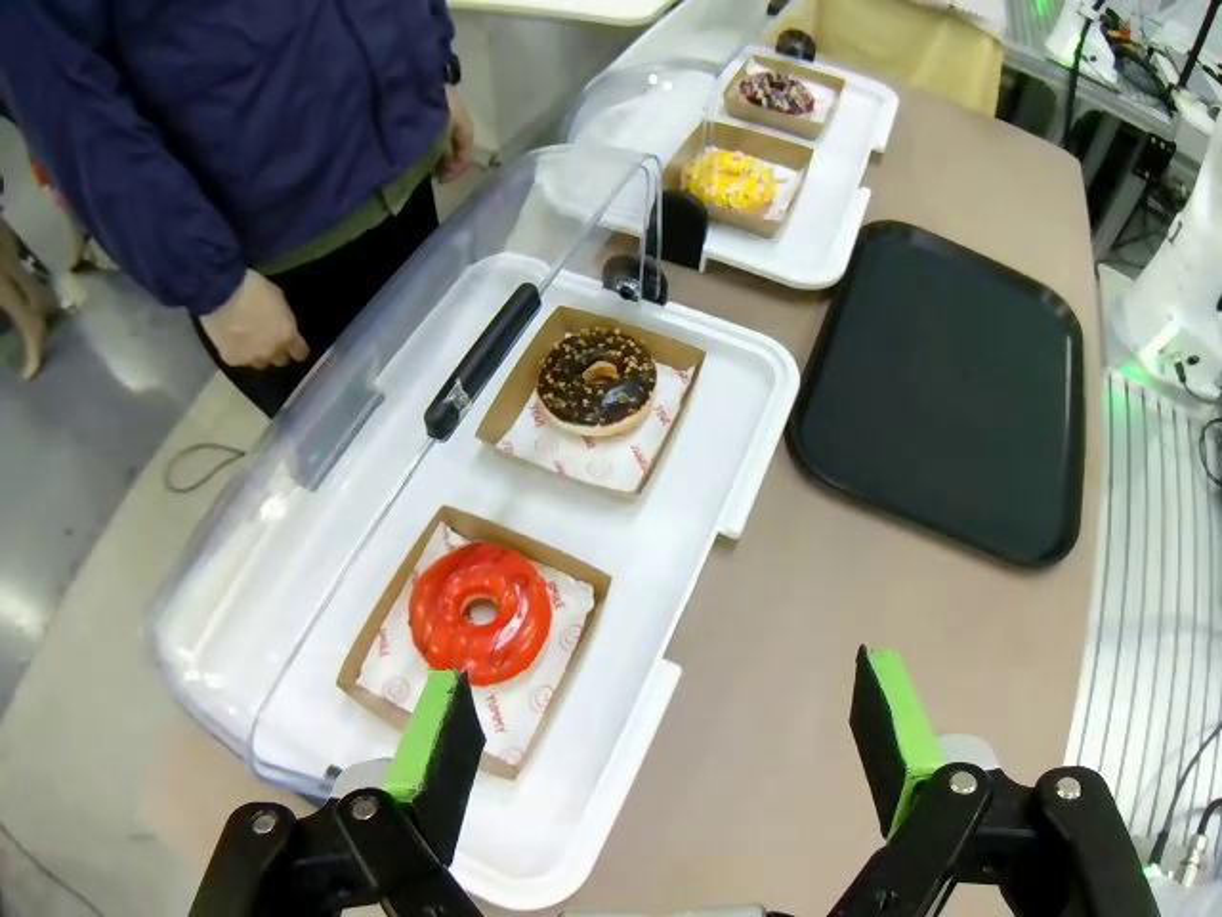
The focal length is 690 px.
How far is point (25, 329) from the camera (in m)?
1.733
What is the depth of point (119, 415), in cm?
168.0
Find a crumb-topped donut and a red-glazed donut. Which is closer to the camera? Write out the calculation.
Crumb-topped donut: at (600, 373), depth ≈ 54.0 cm
Red-glazed donut: at (493, 650), depth ≈ 40.8 cm
Compare the depths: 40.8 < 54.0
Answer: red-glazed donut
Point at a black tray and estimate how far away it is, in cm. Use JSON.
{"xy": [940, 409], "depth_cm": 54.6}
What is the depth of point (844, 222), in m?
0.633
